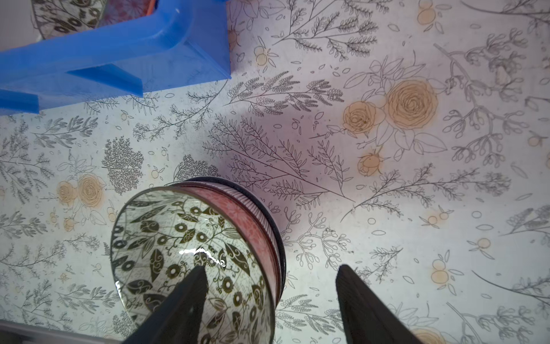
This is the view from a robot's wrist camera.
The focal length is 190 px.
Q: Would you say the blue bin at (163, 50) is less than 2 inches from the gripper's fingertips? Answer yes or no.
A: no
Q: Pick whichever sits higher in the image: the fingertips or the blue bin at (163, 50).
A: the blue bin at (163, 50)
